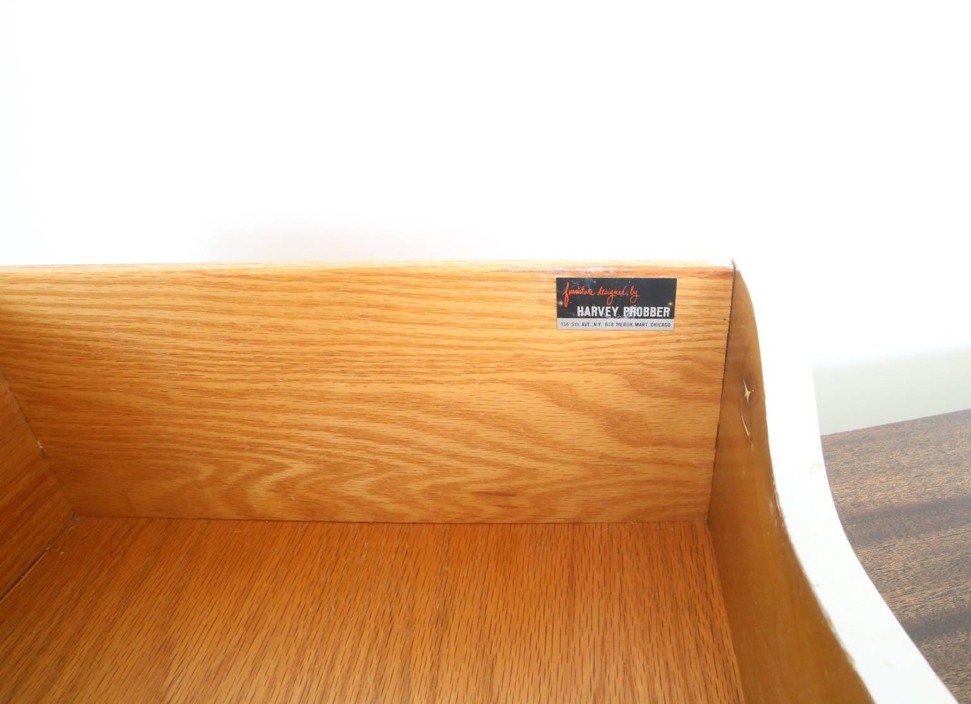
Estimate the actual length of the manufacturer tag. Measure in inches.
2.4 inches
distance camera the manufacturer tag
Measure in inches.
17.5 inches
